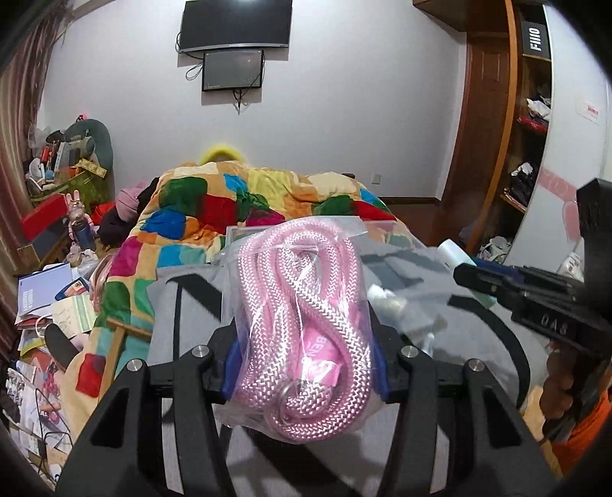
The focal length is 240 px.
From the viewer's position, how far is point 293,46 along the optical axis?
3.877ft

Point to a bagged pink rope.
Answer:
(306, 324)

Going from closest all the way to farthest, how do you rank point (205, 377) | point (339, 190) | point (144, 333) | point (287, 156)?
point (205, 377) → point (144, 333) → point (339, 190) → point (287, 156)

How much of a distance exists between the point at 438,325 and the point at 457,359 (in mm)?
57

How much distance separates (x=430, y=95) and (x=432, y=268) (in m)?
2.128

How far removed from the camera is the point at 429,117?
1.759 meters

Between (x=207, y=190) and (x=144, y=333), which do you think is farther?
(x=207, y=190)

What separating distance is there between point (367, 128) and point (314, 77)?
2.002ft

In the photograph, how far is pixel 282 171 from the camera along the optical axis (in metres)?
0.895

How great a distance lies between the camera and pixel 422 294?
31.1 centimetres

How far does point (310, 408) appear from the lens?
69mm

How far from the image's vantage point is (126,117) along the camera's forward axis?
1.086 m

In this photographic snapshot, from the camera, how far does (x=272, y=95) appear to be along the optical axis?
4.499 ft

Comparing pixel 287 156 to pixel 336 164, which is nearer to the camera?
pixel 287 156

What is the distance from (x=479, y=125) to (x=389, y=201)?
48.74 inches

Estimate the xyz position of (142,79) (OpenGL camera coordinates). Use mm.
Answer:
(-1111, 1136, -982)

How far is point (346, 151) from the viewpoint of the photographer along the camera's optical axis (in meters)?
1.785

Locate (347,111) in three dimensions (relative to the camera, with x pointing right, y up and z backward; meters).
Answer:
(0.320, 1.049, -1.581)
